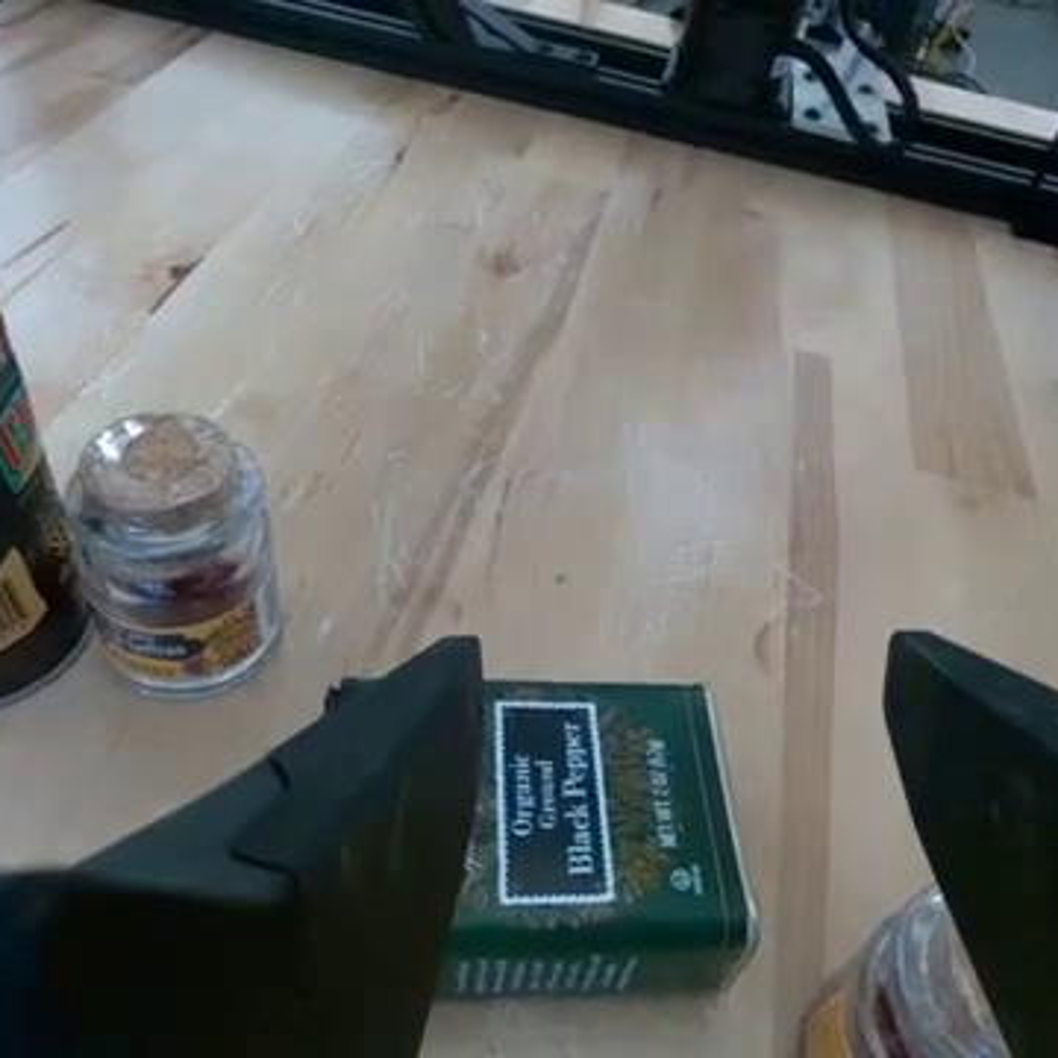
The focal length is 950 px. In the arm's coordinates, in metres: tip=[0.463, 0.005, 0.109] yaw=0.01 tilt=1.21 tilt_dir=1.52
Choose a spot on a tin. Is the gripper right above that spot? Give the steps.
Tin: at (601, 830)
Spot straight below the gripper: (549, 1047)
Error right in the picture ≈ 0.004 m
Error up in the picture ≈ 0.027 m
Picture right, in the arm's axes = (cos(yaw), sin(yaw)) = (cos(0.01), sin(0.01)) = (1.000, 0.010)
Picture up, in the arm's axes = (-sin(yaw), cos(yaw)) = (-0.010, 1.000)
Move = error right × picture right + error up × picture up = 0.004 × (1.000, 0.010) + 0.027 × (-0.010, 1.000) = (0.004, 0.027) m
Goal = tip + move = (0.463, 0.005) + (0.004, 0.027) = (0.467, 0.032) m
Distance to move = √(0.004² + 0.027²) = 0.027 m
Lined up (within 0.02 m)? 0.027 ≥ 0.02, so no
